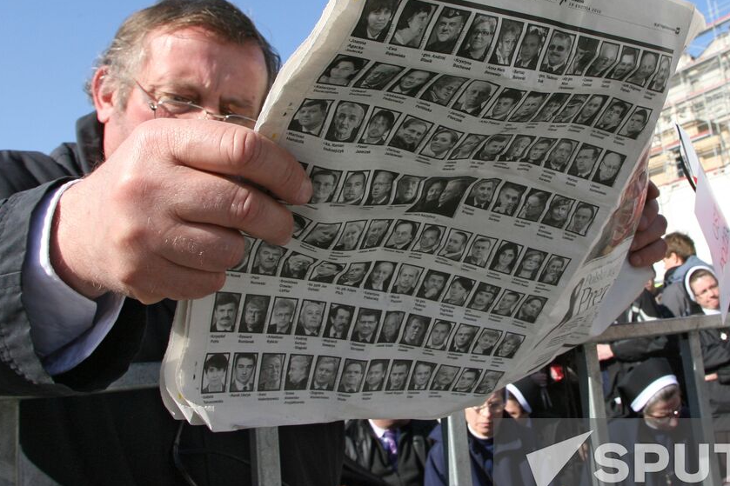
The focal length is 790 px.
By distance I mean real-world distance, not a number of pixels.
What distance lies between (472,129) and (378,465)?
3301mm

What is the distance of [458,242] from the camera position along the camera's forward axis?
0.97 meters

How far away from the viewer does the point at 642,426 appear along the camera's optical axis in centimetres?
238

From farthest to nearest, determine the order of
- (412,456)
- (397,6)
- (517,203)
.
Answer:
(412,456)
(517,203)
(397,6)

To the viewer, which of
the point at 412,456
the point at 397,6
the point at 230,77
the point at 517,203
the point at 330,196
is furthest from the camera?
the point at 412,456

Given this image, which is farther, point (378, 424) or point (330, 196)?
point (378, 424)

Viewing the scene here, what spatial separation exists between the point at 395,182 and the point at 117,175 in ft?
0.95

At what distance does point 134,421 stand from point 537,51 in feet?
2.41

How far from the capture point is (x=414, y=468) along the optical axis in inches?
152

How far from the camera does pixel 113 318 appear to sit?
0.81 meters

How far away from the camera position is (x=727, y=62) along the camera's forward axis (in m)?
31.5

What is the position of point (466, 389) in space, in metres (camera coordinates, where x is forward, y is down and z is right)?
(1.13, 0.21, 0.15)

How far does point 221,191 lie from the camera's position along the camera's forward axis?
675 millimetres

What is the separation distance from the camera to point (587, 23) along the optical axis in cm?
80

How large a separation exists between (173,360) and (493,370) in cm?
47

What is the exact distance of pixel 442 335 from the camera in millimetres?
1049

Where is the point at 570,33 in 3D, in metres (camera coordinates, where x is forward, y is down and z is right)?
(0.80, -0.22, 0.22)

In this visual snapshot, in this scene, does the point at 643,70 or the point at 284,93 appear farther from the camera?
the point at 643,70

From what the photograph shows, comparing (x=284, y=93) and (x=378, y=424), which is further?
(x=378, y=424)

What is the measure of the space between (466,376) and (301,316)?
0.99 feet

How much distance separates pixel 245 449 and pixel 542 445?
125 cm

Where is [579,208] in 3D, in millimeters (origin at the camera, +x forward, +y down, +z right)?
(1012, -45, 282)

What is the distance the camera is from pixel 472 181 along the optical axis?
0.92 meters
